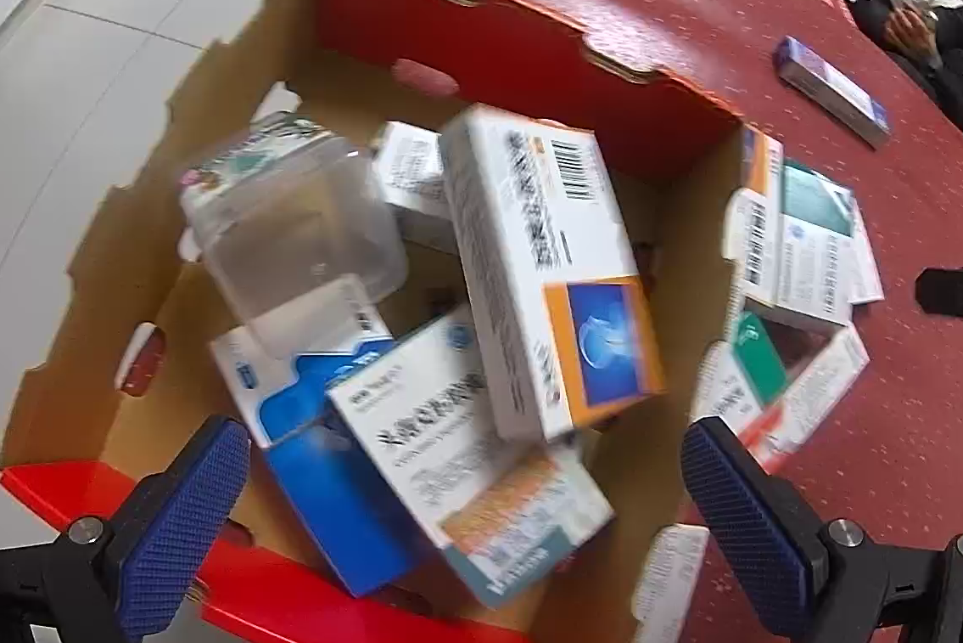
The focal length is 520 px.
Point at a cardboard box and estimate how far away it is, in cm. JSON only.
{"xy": [551, 273], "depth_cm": 20.7}
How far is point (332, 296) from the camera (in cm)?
22.6
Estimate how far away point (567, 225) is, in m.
0.221
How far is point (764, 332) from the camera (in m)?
0.284
